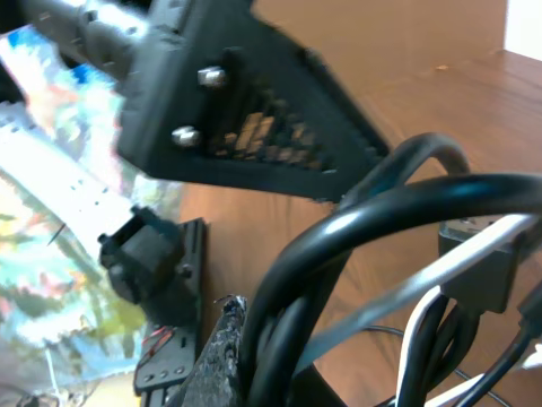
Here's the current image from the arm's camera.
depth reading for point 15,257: 109.1 centimetres.
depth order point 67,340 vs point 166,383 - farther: Point 67,340.
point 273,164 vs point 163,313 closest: Point 273,164.
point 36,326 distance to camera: 125.7 centimetres.
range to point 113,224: 37.3 centimetres.
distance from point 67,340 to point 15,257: 41.3 centimetres.
